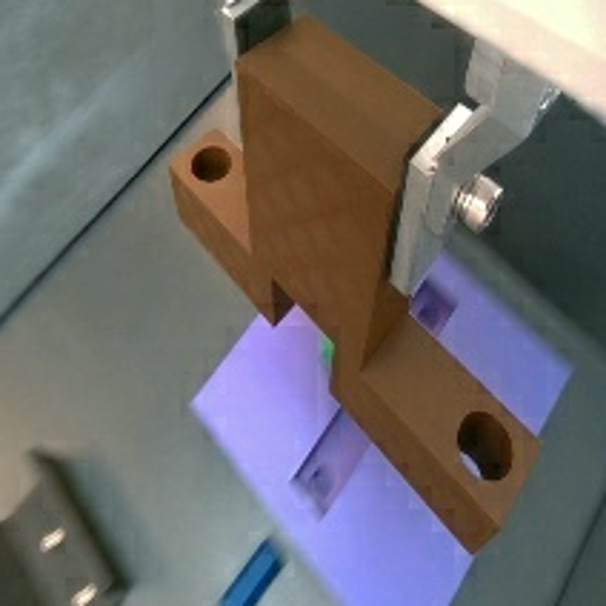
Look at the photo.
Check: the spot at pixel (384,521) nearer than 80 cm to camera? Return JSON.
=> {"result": true}
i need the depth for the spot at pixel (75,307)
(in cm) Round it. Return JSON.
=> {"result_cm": 49}
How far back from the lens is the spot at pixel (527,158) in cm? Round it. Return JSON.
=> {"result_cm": 39}
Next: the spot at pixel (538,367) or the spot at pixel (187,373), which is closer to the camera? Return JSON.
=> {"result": "spot at pixel (538,367)"}
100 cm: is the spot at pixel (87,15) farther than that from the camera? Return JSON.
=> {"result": false}
